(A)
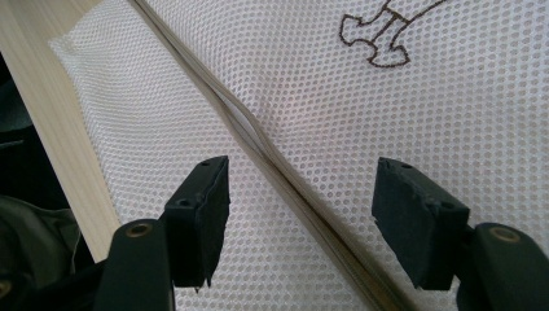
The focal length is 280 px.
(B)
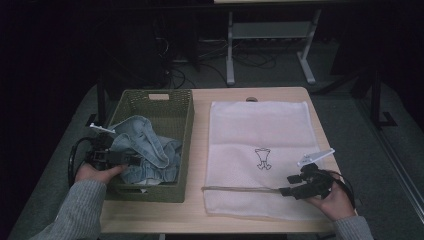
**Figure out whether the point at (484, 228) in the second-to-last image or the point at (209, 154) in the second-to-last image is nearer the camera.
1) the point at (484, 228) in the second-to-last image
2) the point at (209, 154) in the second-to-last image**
1)

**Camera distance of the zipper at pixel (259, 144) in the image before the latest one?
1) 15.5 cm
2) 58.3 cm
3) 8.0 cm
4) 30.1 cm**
1)

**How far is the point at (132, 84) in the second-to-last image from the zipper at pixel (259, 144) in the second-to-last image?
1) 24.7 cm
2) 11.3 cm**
2)

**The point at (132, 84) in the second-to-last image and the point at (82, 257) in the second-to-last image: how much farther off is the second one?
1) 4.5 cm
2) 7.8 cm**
2)

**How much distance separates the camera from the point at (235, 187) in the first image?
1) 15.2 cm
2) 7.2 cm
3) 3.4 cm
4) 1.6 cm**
1)

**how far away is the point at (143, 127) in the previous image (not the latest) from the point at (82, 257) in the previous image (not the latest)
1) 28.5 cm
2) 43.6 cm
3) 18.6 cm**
3)

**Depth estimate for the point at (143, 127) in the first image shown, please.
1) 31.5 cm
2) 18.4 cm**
2)

